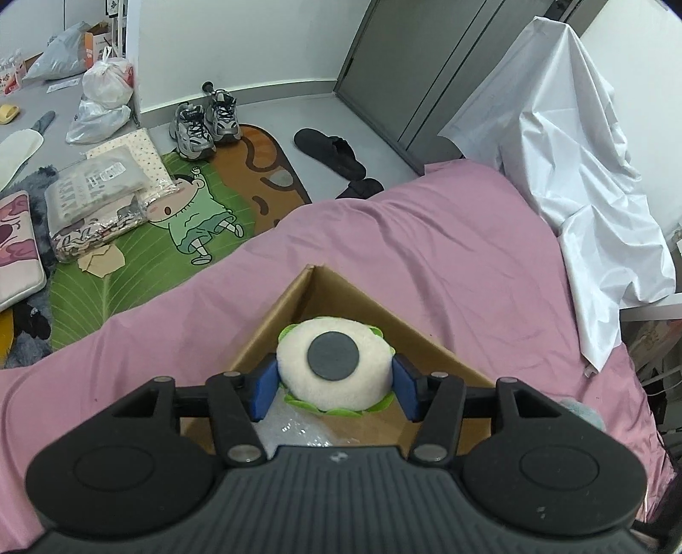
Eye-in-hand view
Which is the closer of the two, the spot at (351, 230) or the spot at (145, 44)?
The spot at (351, 230)
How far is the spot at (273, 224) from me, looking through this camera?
86.0 centimeters
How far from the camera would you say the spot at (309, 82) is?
120.8 centimeters
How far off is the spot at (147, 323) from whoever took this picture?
21.5 centimeters
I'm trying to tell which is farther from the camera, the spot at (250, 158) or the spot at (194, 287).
The spot at (250, 158)
